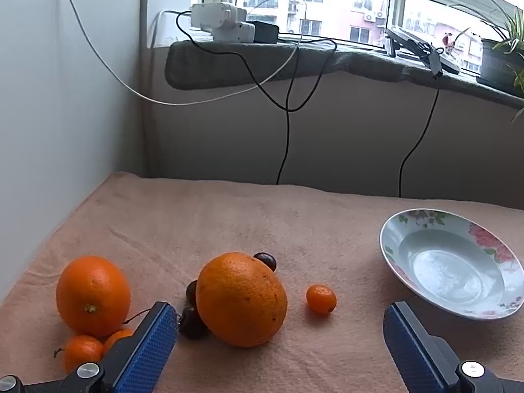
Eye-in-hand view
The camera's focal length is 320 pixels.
Starting from the middle of the photo, should the arm slide left or right to touch the potted plant?
1: left
2: right
2
A tray lid slides in from the camera's right side. Which is hidden first: the large orange at (239, 295) or the potted plant?
1: the potted plant
2: the large orange
1
Suppose the potted plant and the large orange at (239, 295) were shifted, keeping their distances from the camera, so it looked straight through both. Which would be in front, the large orange at (239, 295) or the potted plant?
1: the large orange
2: the potted plant
1
To guard the large orange at (239, 295) against a sideways collision with the smaller orange at (82, 349), on which side of the large orange at (239, 295) should a bumper go, right or left?
1: right
2: left
2
If paint floods the photo upward from the bottom, does the large orange at (239, 295) stay clear of it longer than the potted plant?
1: no
2: yes
1
